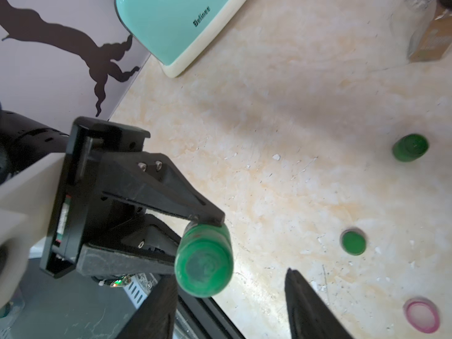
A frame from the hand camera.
Prompt: Is the lid more than 16 millimeters wide, edge to edge?
[1] Yes [2] No
Response: 1

Prompt: distance from camera to the lid?
[1] 28 millimeters [2] 117 millimeters [3] 237 millimeters [4] 58 millimeters
Response: 2

